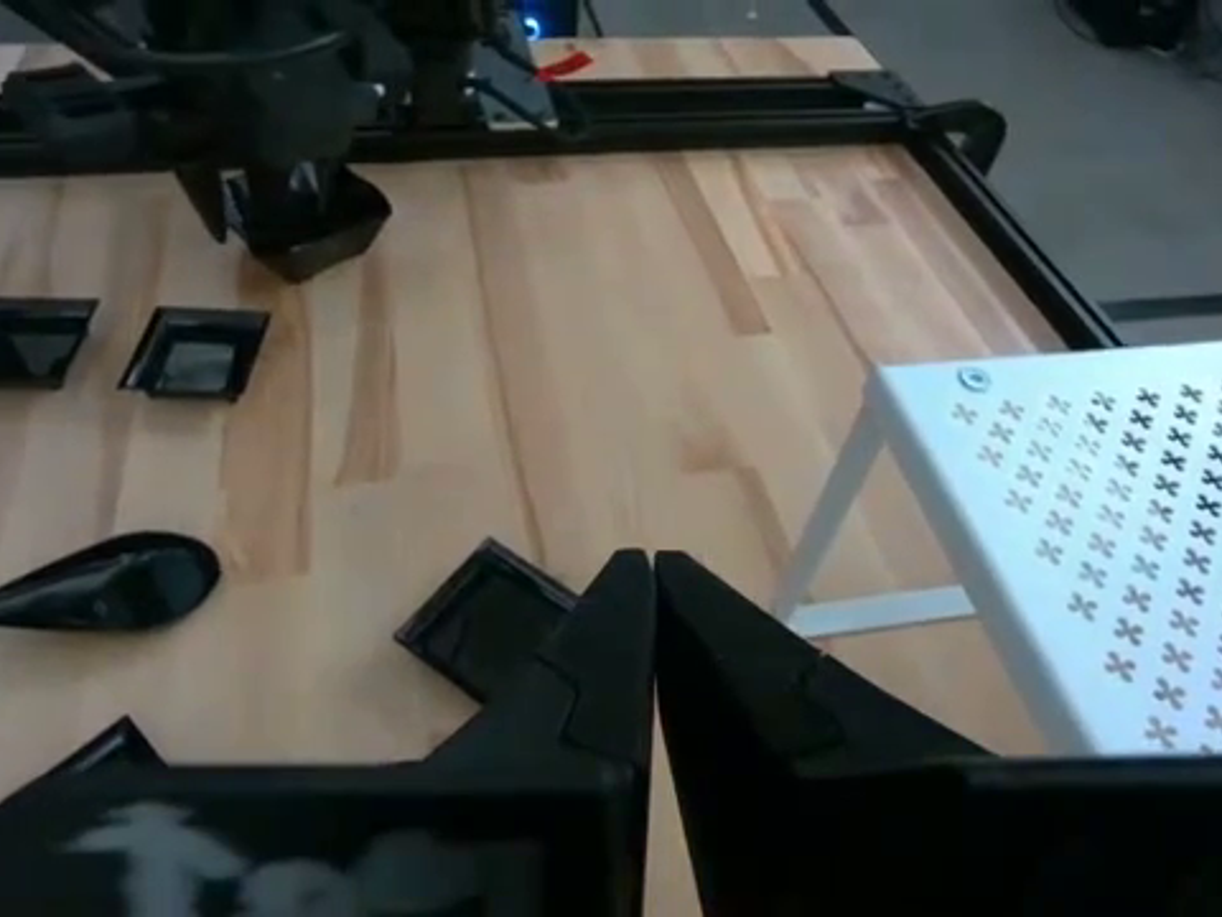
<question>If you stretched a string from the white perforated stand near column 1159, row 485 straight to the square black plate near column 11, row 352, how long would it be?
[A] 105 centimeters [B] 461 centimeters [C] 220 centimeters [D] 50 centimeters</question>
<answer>D</answer>
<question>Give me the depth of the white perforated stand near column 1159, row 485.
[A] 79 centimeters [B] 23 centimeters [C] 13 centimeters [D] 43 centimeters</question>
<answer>B</answer>
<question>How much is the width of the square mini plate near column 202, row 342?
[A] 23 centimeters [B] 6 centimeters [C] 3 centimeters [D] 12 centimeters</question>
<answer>B</answer>
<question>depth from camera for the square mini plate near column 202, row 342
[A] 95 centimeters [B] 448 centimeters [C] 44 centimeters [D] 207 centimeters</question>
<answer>C</answer>
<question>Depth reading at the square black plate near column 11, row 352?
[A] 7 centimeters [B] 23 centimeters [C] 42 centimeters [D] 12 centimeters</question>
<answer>C</answer>
